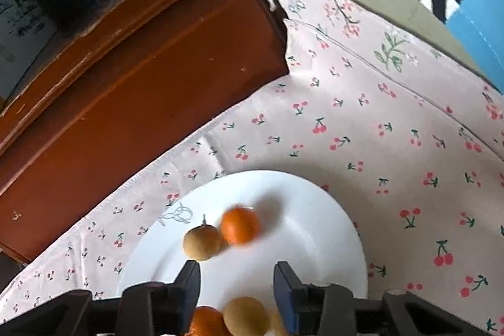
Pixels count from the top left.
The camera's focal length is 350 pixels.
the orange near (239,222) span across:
1 inch
